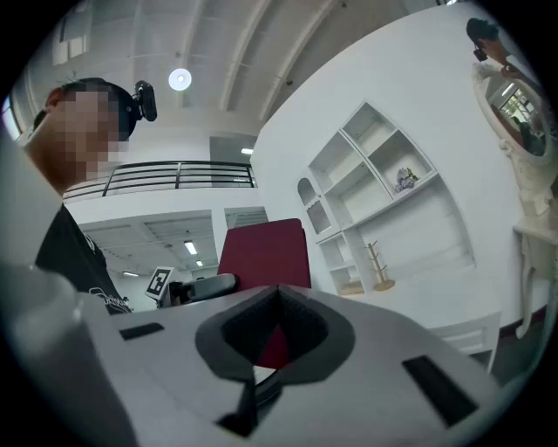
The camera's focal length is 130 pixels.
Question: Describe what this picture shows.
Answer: A low, wide-angle view past a gripper shows a person wearing a head-mounted device, a dark red panel, white wall shelves and an ornate white mirror in a bright, high-ceilinged room.

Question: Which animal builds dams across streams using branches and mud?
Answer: The beaver

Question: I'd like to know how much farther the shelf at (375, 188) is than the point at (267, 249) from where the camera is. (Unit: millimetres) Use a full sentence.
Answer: The depth of the shelf at (375, 188) minus the depth of the point at (267, 249) comes out to 637 millimetres.

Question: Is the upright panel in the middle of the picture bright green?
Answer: No, it is dark red.

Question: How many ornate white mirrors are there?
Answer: There is one ornate white mirror.

